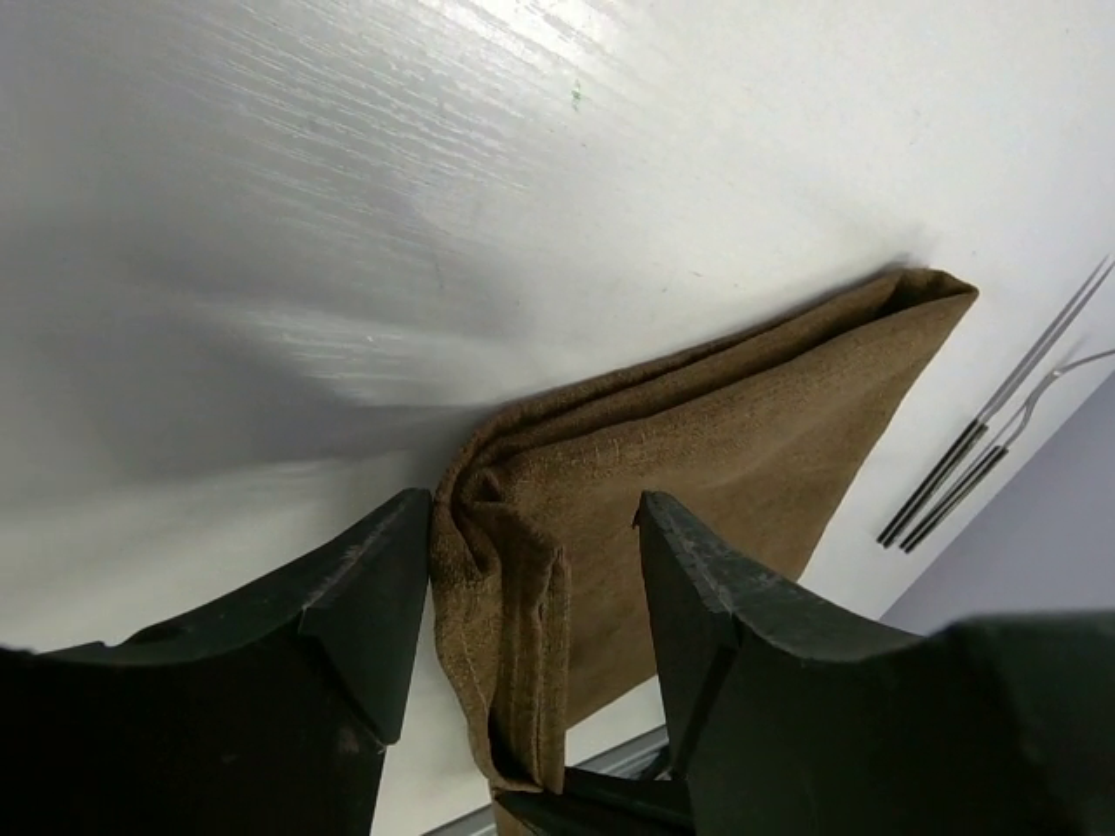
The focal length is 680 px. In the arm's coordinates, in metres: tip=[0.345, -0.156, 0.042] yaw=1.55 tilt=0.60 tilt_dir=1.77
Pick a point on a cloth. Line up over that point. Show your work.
Cloth: pixel (756, 425)
Going straight down, the gripper lands at: (471, 424)
Error right in the picture ≈ 0.092 m
Error up in the picture ≈ -0.039 m
Picture right, in the arm's axes = (cos(yaw), sin(yaw)) = (cos(1.55), sin(1.55)) = (0.021, 1.000)
Picture up, in the arm's axes = (-sin(yaw), cos(yaw)) = (-1.000, 0.021)
Move = error right × picture right + error up × picture up = 0.092 × (0.021, 1.000) + (-0.039) × (-1.000, 0.021) = (0.041, 0.091) m
New position = tip + move = (0.345, -0.156) + (0.041, 0.091) = (0.386, -0.065) m
Length of the move = √(0.041² + 0.091²) = 0.100 m
Lined up before the move (within 0.02 m)? 0.100 ≥ 0.02, so no
